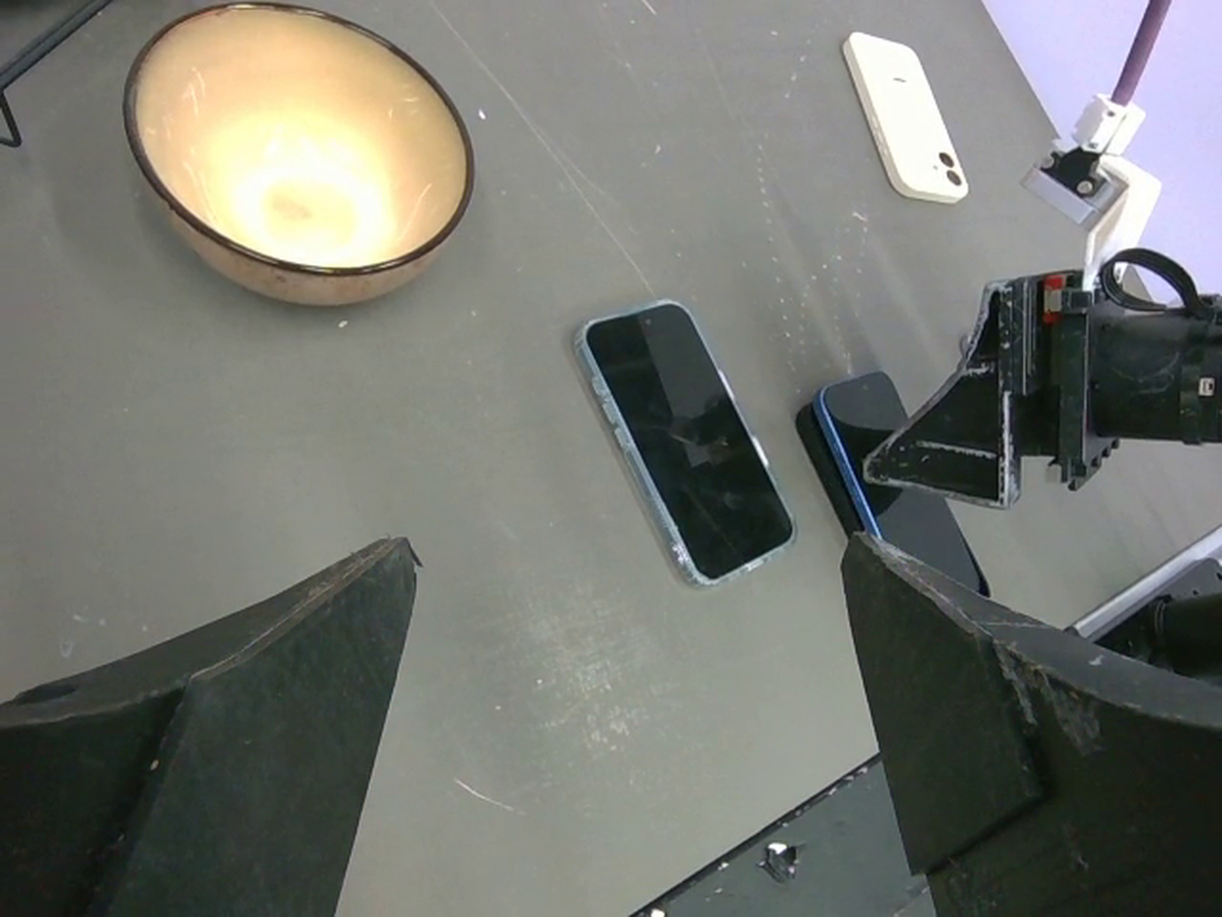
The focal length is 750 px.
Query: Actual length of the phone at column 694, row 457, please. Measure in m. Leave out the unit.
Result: 0.15
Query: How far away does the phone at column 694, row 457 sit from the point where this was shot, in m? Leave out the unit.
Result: 0.39
